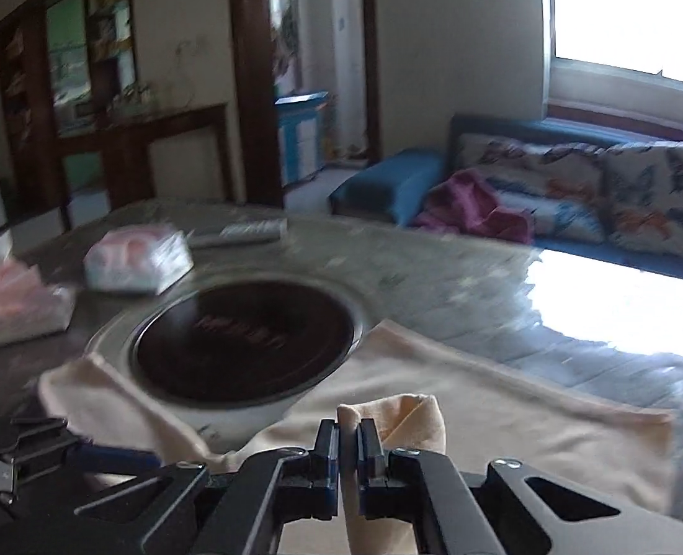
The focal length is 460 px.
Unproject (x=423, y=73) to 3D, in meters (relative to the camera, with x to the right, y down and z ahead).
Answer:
(0.375, -0.953, 1.977)

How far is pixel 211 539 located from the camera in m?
0.058

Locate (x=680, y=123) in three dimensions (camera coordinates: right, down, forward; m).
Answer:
(1.850, -0.901, 1.935)

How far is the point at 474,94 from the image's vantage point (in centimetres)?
190.7

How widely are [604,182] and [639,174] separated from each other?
15.4 centimetres

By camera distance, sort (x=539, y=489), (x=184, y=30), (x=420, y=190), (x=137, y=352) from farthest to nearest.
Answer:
(x=184, y=30) → (x=420, y=190) → (x=137, y=352) → (x=539, y=489)

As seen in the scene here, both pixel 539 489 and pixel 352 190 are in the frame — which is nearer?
pixel 539 489

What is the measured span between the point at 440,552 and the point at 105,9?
12.340ft

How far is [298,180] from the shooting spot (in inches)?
140.36

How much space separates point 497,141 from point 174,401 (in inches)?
67.97

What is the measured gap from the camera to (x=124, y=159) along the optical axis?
211.6 centimetres

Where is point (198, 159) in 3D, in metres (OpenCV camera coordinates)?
(-0.867, -0.733, 2.672)

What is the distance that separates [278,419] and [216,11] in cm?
263.7

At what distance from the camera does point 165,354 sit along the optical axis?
1.431 feet

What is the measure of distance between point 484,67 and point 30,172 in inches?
160.27

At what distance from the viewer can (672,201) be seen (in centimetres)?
143.8

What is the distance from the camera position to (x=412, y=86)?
202.4 cm

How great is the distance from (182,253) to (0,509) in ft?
1.543

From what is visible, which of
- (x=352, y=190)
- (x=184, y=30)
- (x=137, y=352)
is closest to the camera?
(x=137, y=352)

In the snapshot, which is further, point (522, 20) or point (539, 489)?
point (522, 20)

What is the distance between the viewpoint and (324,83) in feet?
13.867

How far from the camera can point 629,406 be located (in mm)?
320

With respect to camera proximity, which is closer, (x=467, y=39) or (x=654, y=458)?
(x=654, y=458)
